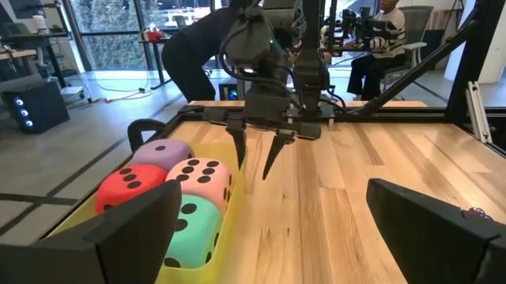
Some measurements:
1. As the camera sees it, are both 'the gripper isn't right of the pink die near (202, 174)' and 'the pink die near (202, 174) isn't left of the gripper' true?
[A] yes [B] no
B
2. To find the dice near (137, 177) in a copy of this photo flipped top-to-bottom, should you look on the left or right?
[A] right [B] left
B
